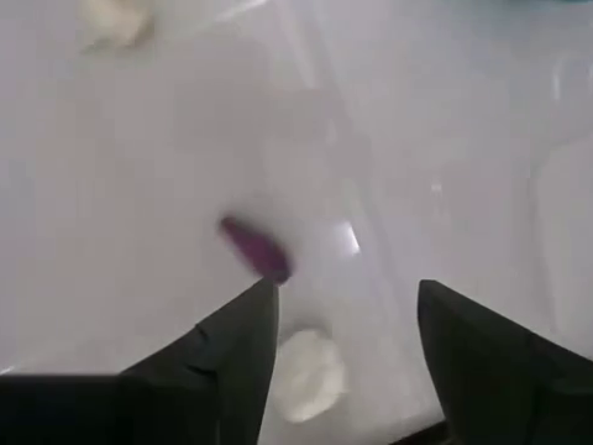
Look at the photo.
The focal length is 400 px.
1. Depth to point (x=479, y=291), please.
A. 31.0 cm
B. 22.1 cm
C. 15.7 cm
A
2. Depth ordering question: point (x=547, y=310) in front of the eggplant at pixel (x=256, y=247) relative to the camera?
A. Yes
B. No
B
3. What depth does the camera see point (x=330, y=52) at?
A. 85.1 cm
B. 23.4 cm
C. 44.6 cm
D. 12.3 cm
B
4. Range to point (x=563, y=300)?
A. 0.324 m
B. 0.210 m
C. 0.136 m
A
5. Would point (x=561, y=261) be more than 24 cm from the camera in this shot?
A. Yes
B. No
A
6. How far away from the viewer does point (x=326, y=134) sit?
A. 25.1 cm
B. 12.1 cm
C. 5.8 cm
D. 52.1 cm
A
